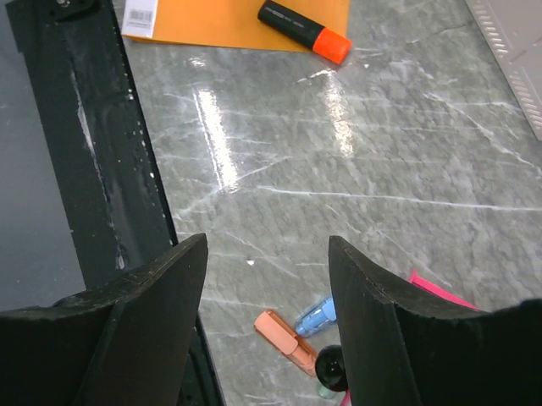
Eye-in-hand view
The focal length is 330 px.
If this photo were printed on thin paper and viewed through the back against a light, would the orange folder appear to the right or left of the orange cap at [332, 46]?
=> right
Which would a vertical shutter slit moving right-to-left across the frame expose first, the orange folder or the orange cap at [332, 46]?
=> the orange cap
